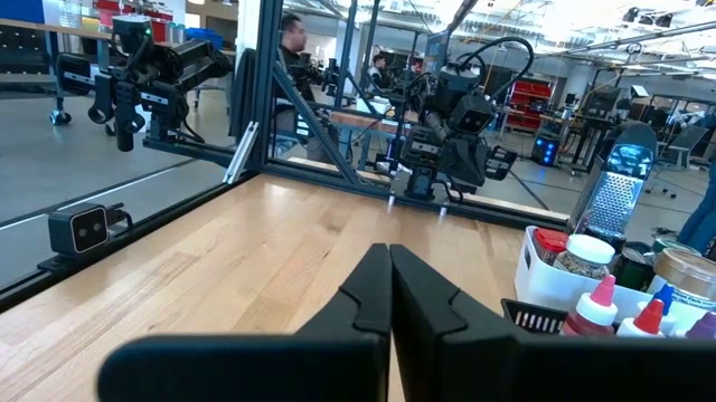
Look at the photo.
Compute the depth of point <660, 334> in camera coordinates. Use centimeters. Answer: Roughly 27.5 cm.
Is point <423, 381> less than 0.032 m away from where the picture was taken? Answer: no
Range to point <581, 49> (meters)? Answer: Point <581, 49> sits about 4.303 m away.
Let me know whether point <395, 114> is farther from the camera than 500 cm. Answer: no
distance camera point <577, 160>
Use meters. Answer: It's about 4.440 m away.
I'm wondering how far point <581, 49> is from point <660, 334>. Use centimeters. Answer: 508.6 cm or so.
